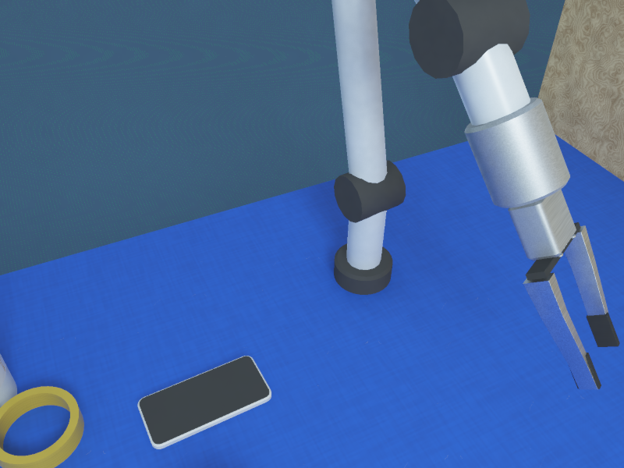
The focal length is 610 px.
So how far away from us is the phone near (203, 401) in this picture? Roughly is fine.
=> 0.70 m
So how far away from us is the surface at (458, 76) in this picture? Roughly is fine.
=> 0.47 m
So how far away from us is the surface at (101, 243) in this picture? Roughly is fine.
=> 1.88 m
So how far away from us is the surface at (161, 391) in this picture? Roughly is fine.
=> 0.71 m
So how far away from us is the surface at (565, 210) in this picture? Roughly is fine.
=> 0.50 m
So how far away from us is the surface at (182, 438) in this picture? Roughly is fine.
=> 0.67 m
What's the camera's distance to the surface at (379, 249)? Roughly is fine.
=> 0.81 m
